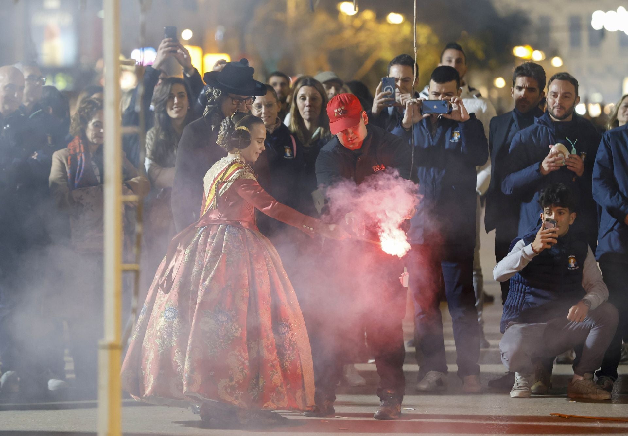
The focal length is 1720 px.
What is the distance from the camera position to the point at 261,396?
8367mm

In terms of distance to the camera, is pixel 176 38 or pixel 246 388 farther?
pixel 176 38

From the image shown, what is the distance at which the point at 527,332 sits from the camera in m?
10.3

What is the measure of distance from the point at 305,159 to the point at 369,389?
1.64m

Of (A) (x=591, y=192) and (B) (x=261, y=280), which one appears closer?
(B) (x=261, y=280)

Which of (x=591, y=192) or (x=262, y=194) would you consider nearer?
(x=262, y=194)

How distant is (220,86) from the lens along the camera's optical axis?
9320 mm

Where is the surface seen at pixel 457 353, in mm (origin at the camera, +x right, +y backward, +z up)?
(892, -10695, -844)

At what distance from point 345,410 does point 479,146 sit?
2.06 m

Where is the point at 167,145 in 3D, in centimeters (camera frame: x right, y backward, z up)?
(-98, -1145, 48)

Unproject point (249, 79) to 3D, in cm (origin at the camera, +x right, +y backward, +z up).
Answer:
(-35, -940, 76)

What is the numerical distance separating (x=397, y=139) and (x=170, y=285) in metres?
1.66

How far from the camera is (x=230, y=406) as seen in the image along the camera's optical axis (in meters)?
8.33

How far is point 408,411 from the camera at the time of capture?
9297mm

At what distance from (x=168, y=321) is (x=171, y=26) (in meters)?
3.53

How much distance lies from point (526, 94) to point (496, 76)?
48.6 metres

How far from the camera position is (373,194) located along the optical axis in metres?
9.28

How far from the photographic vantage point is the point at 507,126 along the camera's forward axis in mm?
11258

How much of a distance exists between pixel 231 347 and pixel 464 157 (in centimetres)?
278

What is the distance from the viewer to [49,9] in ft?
108

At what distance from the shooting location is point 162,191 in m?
11.4
